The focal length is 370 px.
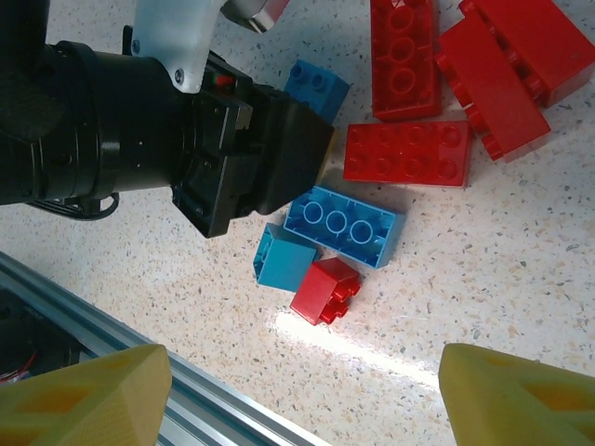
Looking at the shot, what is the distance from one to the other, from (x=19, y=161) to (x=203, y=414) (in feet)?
0.83

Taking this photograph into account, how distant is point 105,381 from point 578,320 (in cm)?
19.4

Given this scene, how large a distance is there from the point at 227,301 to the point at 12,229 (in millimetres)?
382

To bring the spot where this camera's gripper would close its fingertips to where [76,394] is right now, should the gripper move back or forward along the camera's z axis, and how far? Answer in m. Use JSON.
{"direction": "back", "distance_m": 0.024}

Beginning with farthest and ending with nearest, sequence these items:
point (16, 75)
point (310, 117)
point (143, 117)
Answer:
point (310, 117) → point (143, 117) → point (16, 75)

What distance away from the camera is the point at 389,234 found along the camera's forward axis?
7.46 inches

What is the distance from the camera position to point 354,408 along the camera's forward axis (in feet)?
0.74

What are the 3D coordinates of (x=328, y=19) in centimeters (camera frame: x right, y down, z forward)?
(1.9, -13.3, 23.1)

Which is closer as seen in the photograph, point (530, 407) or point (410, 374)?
point (530, 407)

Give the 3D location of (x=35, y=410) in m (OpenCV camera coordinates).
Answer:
(-0.047, 0.033, 0.065)

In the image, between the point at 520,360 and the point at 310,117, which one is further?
the point at 310,117

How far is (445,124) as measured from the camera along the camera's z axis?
177 mm

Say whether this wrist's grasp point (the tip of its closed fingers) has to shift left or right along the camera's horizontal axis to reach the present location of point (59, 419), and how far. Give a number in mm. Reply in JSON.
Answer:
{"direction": "left", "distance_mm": 40}

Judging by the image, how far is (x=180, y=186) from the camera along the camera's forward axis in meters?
0.17

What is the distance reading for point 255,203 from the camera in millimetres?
184

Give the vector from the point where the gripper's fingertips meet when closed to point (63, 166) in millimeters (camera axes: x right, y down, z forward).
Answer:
(-82, -55, 31)

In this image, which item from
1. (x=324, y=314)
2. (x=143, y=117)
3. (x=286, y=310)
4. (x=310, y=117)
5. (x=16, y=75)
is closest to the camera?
(x=16, y=75)

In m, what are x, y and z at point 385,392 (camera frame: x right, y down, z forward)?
(0.052, 0.099, 0.216)

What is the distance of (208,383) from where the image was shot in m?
0.29

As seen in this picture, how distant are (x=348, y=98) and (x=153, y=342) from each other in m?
0.27

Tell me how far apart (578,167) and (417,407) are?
0.15 metres

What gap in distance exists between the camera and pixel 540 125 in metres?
0.15

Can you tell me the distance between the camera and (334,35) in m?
0.23

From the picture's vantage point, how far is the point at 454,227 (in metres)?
0.20

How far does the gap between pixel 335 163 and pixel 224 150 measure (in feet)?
0.33

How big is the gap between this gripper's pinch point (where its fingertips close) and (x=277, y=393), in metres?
0.18
